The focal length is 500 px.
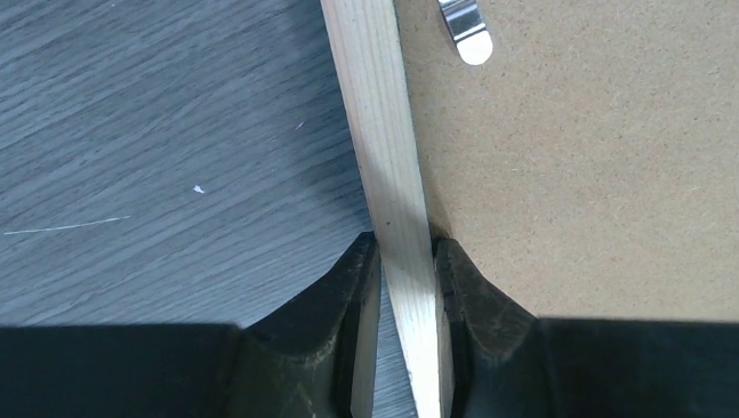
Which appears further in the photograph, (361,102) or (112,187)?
(112,187)

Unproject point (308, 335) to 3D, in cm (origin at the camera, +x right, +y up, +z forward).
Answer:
(-0.9, -1.9, 7.6)

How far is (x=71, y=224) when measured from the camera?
0.153 m

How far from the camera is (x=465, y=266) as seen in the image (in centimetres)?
11.2

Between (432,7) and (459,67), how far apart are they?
0.054 feet

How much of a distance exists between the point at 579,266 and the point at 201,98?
12.7cm

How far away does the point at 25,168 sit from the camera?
5.54 inches

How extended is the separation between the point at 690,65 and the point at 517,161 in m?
0.051

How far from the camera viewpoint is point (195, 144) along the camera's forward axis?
13.8 centimetres

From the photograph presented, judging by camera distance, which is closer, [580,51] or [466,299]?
[466,299]

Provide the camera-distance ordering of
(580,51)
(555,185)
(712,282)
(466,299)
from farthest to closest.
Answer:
(712,282) → (555,185) → (580,51) → (466,299)

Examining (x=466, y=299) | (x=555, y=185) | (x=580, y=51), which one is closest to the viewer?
(x=466, y=299)

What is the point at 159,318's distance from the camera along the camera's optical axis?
17.7 centimetres

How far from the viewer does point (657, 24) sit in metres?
0.114

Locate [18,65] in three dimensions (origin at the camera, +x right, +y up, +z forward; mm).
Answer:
(-84, 35, 124)

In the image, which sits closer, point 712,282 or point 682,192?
point 682,192

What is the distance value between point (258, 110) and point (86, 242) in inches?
2.79

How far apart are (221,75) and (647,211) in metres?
0.131

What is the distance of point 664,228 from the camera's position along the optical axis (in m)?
0.152

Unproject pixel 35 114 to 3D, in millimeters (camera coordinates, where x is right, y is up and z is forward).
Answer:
(-85, 24, 132)

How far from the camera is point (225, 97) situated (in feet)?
0.427

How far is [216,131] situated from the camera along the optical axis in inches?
5.34

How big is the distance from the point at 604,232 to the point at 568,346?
0.129 meters
